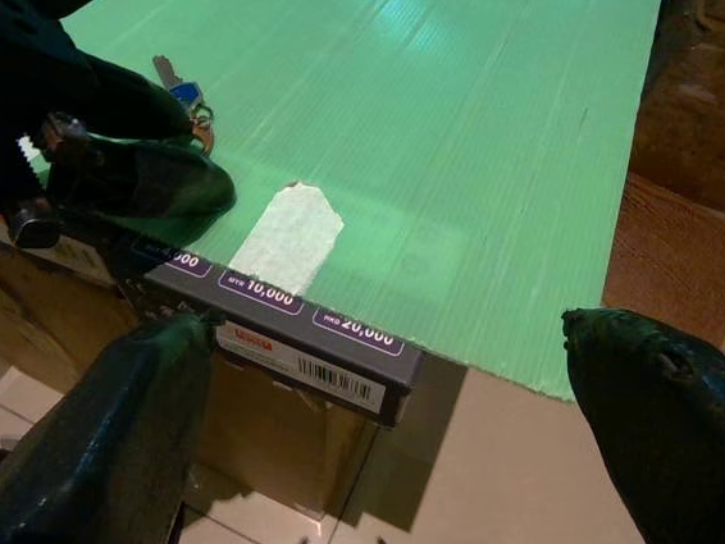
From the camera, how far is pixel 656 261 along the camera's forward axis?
0.905m

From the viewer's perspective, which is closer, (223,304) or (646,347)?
(646,347)

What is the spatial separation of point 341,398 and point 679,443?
0.518 feet

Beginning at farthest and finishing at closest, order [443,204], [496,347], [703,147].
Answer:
[703,147], [443,204], [496,347]

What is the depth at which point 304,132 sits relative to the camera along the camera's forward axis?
257mm

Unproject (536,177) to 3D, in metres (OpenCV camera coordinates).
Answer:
(0.082, -0.045, 0.247)

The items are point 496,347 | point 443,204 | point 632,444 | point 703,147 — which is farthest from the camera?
point 703,147

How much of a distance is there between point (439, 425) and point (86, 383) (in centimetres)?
76.4

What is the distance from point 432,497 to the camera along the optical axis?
29.20 inches

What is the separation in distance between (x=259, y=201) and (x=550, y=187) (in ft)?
0.441

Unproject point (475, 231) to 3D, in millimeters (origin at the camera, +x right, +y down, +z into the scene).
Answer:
(49, -18, 227)

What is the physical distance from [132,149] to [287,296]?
75 millimetres

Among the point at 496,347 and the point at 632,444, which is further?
the point at 496,347

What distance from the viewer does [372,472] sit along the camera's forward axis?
756mm

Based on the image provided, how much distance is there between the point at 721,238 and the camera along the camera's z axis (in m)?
0.932

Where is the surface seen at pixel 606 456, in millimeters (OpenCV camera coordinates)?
(41, 31, 88)

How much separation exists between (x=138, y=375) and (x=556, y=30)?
348mm

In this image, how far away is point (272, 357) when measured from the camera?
0.693ft

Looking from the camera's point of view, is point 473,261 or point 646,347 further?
point 473,261

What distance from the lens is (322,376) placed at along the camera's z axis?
205 millimetres

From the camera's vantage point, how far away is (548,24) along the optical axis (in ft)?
1.104

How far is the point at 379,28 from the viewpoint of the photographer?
0.320 metres

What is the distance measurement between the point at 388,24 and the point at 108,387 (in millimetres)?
311
